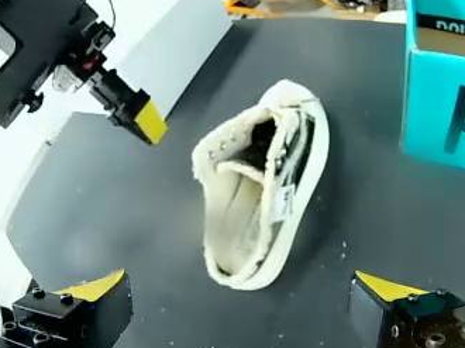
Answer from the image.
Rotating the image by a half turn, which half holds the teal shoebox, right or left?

Left.

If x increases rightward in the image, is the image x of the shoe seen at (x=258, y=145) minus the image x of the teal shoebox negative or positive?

Negative.

